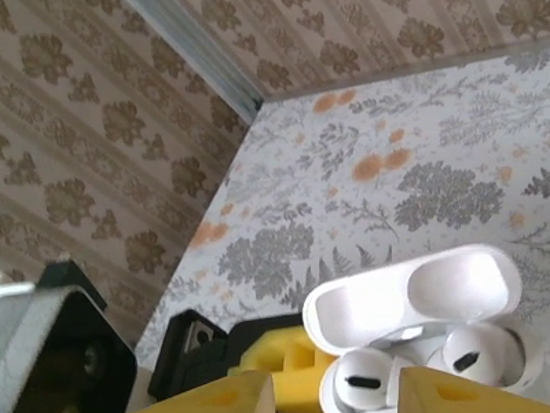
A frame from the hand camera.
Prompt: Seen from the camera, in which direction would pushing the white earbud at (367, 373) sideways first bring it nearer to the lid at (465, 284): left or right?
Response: right

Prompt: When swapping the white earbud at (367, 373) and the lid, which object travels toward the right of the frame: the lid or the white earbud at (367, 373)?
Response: the white earbud

